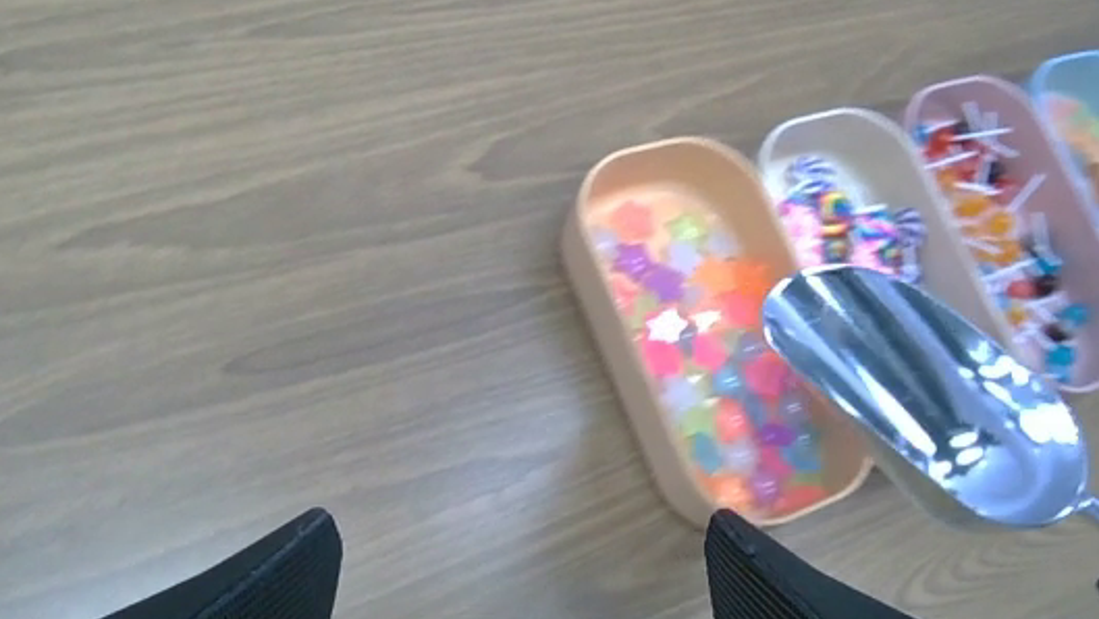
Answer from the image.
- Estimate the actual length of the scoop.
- 0.113 m.
